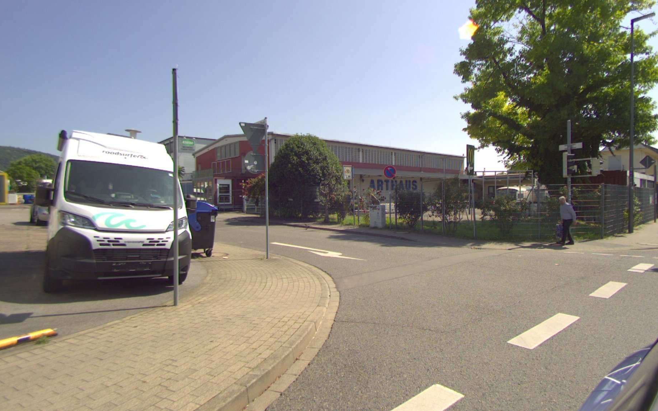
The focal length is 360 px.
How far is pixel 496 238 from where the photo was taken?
13.7 metres

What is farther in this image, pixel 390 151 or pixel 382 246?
pixel 390 151

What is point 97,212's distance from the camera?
5306 millimetres

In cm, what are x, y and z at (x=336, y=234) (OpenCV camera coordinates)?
(34, 123, 1566)

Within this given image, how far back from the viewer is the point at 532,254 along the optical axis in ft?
33.0

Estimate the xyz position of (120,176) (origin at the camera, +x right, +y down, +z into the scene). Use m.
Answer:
(-4.58, -0.61, 7.86)

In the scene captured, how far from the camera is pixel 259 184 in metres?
25.4

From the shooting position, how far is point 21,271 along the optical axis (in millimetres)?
6587

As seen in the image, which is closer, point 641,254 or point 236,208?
point 641,254

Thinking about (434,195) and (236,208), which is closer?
(434,195)

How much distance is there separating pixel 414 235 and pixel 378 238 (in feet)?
5.27

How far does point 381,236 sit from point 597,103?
1234 centimetres

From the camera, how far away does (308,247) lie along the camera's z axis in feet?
38.8

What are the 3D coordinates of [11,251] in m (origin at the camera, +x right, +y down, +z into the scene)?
(-7.86, 1.09, 8.88)

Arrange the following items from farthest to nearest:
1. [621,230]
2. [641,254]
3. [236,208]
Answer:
[236,208] > [621,230] > [641,254]

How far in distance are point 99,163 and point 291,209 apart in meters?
17.4

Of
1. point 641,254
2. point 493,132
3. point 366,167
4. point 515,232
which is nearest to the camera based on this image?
point 641,254

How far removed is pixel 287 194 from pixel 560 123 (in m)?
15.8

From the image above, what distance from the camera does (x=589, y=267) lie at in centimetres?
802

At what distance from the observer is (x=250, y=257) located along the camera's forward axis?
31.9 ft

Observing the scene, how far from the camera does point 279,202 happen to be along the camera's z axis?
24.4 meters

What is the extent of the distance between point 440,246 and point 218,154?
128 ft

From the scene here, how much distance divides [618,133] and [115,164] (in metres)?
23.4
